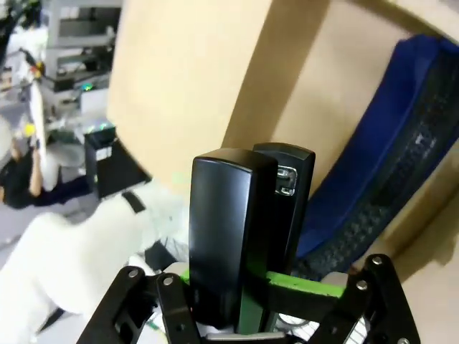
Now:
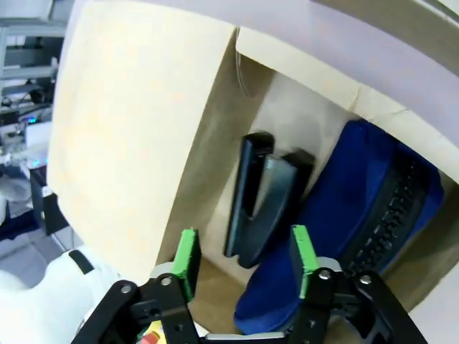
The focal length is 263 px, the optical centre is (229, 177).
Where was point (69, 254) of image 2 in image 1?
[122, 194]
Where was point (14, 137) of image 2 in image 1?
[69, 104]
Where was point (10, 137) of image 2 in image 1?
[65, 103]
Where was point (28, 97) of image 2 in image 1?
[83, 66]
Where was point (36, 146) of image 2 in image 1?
[91, 112]
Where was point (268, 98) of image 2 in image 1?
[327, 24]
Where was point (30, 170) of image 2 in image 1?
[84, 135]
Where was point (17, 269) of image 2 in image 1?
hidden
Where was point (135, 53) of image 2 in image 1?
out of view
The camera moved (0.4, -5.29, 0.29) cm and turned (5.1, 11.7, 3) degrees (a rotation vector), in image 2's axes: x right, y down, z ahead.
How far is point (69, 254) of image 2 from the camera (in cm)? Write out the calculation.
In image 1: (122, 194)
Lens distortion: too large to triangulate
Depth ≈ 38.8 cm
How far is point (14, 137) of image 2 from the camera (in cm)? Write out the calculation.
In image 1: (69, 104)
Lens distortion: too large to triangulate
Depth ≈ 145.4 cm
